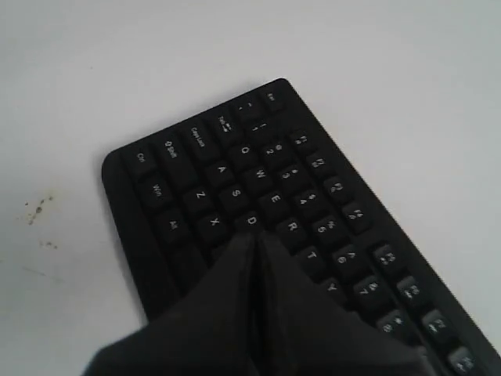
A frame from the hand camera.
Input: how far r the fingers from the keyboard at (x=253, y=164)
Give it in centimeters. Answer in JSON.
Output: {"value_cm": 12.5}
